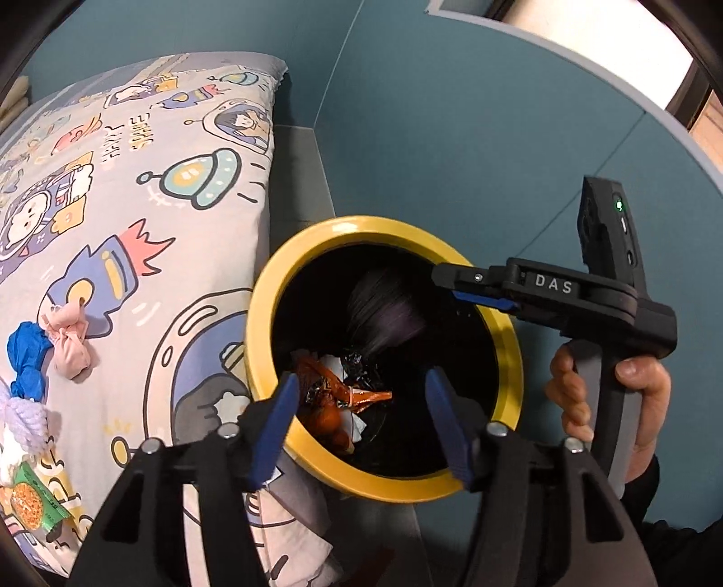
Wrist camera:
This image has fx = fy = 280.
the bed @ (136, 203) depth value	26.8 cm.
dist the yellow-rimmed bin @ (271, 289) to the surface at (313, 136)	156.1 cm.
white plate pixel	Can't see any white plate.
